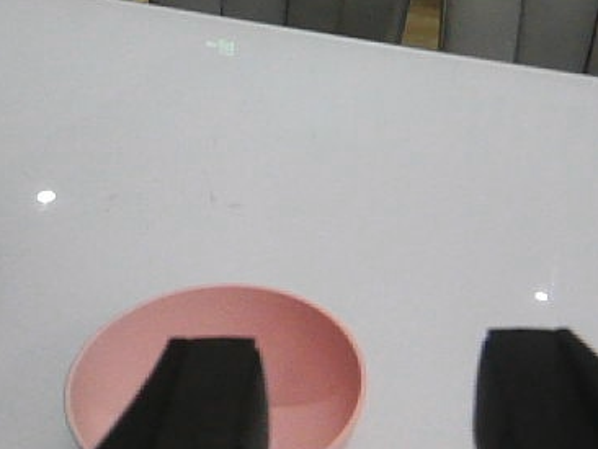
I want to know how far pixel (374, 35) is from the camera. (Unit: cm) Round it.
134 cm

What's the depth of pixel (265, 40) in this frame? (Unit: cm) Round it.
92 cm

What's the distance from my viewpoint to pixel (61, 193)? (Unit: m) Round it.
0.62 m

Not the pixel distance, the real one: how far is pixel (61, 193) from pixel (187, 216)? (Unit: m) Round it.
0.10 m

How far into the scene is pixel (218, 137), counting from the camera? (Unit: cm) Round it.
71 cm

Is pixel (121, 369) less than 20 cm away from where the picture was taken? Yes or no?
no

